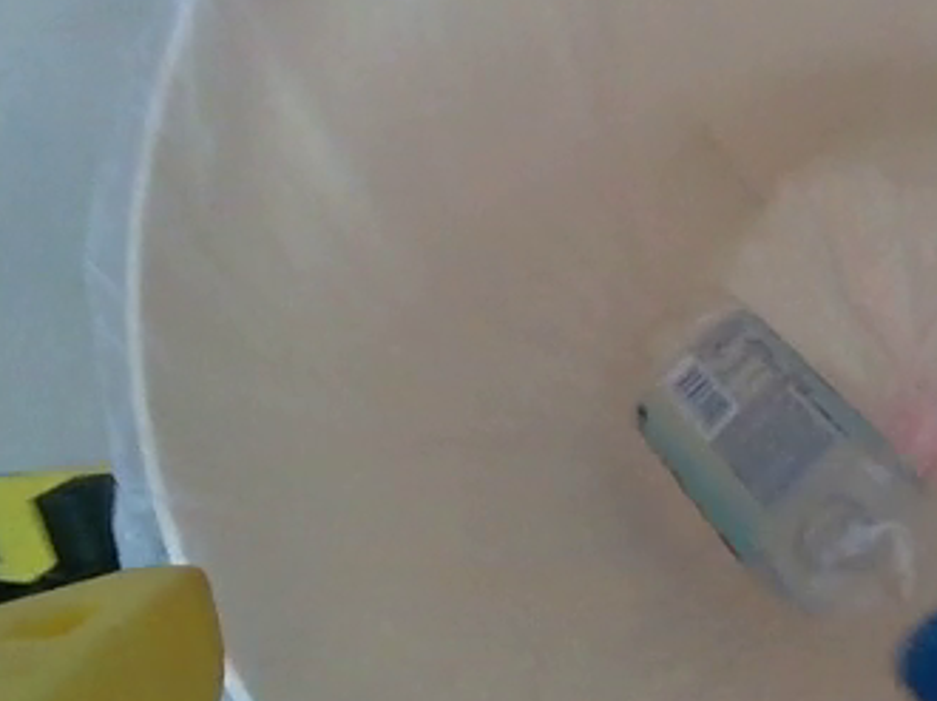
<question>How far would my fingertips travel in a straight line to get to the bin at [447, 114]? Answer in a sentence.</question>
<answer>Distance is 190 mm.</answer>
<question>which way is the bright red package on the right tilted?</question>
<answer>The package isn't bright red, it's mostly grey with a pale green side, and it slants from upper left to lower right.</answer>
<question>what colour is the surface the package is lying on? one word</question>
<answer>Beige</answer>
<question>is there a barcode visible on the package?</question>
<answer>Yes, there's a barcode near one end of the package.</answer>
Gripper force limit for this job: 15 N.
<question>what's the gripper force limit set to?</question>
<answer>The gripper force limit is 15 N.</answer>
